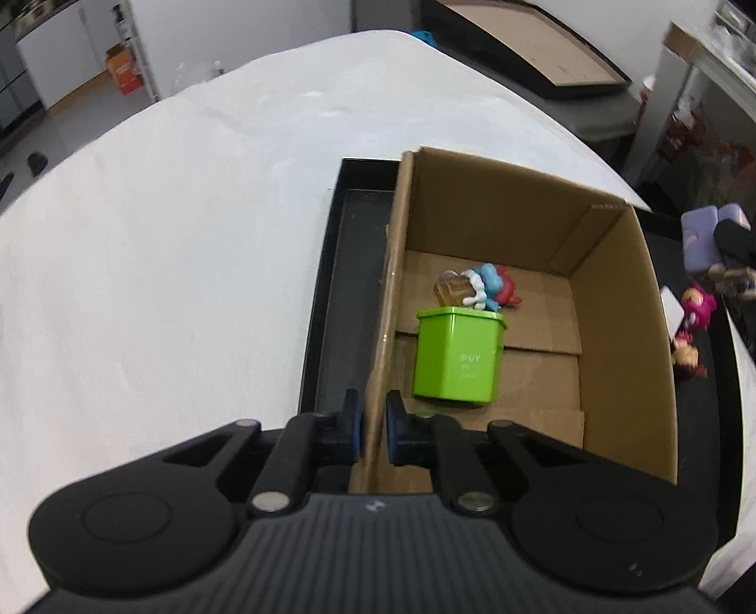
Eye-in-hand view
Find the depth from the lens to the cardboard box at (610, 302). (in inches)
7 in.

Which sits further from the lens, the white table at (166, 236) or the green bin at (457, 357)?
The white table.

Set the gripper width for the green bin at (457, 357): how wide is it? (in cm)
5 cm.

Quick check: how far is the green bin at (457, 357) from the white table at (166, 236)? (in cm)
26 cm.

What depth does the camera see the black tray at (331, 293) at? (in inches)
9 in.

